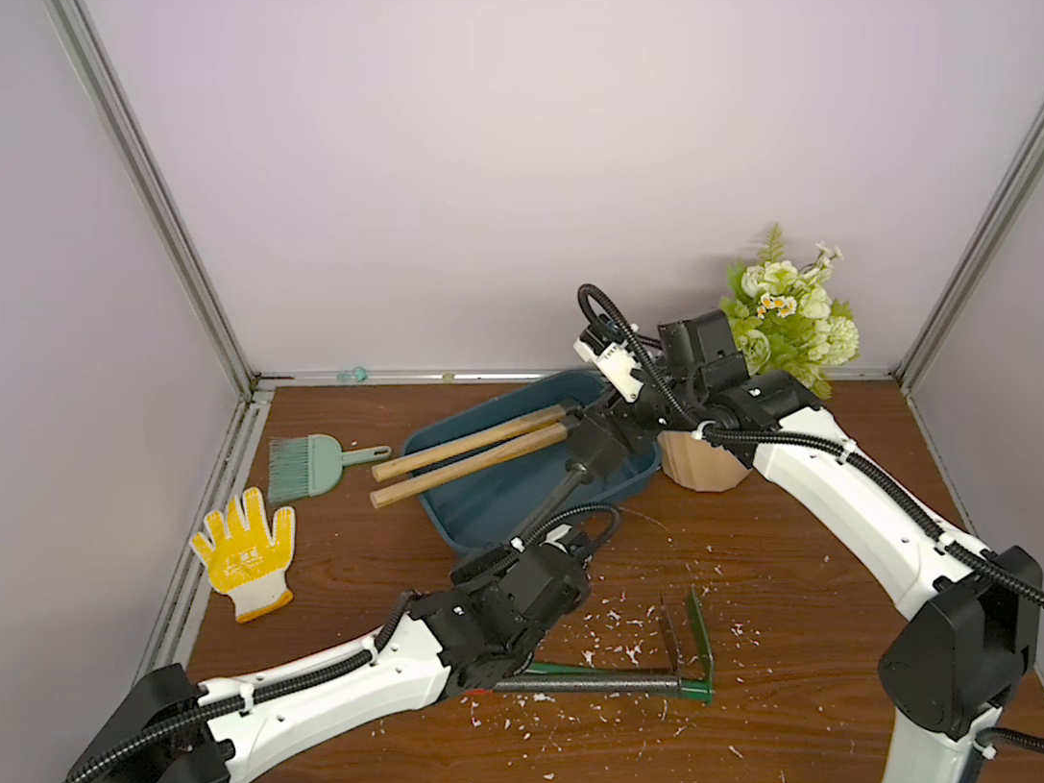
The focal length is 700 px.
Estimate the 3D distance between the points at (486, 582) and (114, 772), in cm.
30.6
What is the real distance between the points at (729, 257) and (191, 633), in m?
0.938
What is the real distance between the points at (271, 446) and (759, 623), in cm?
79.6
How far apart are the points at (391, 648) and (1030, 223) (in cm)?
101.2
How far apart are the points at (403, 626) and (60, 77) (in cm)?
79.6
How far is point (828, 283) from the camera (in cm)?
87.6
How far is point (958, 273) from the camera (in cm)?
108.2
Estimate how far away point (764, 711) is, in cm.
86.8
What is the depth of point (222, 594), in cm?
97.5
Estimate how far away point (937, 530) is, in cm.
50.9
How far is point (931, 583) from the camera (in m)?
0.484
